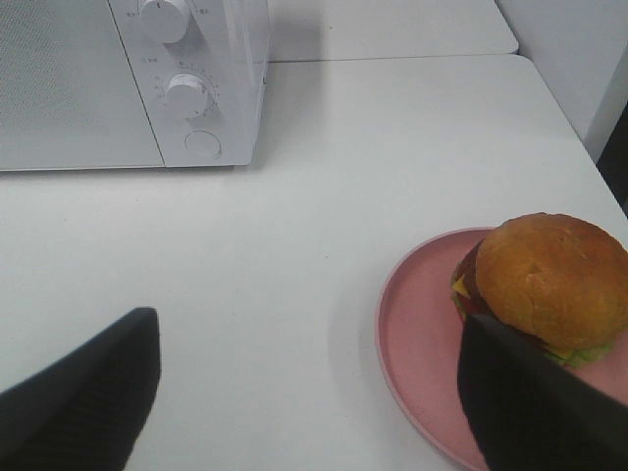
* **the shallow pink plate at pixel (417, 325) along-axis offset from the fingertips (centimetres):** 23
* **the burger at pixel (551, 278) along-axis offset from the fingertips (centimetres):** 17
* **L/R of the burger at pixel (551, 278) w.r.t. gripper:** right
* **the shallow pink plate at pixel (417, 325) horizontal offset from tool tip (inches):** 3 to the right
